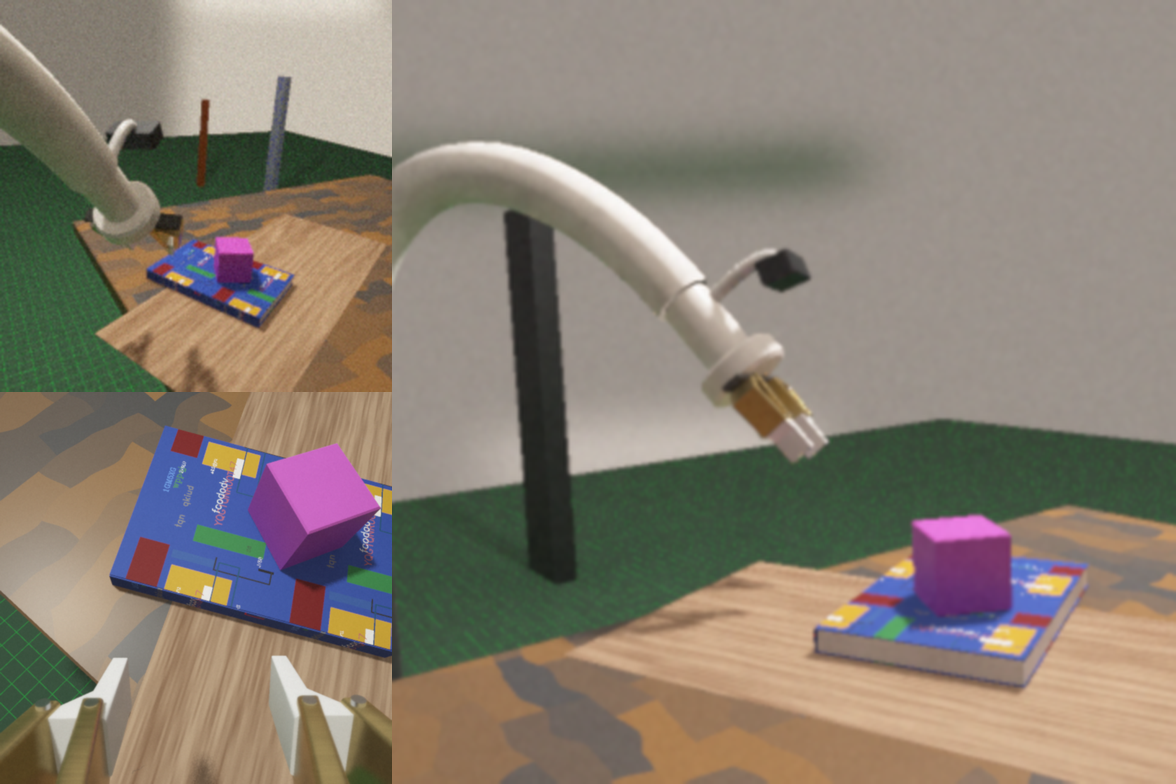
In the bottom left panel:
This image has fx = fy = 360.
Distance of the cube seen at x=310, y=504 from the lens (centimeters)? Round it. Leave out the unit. 24
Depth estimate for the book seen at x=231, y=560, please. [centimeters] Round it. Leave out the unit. 28
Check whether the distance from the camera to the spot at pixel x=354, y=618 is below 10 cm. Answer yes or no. no
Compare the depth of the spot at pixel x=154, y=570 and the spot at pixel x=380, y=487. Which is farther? spot at pixel x=380, y=487
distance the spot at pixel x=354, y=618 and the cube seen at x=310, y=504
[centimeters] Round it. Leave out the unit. 10
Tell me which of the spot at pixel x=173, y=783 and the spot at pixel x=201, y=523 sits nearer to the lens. spot at pixel x=173, y=783
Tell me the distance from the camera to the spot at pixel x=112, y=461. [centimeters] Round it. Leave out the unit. 33
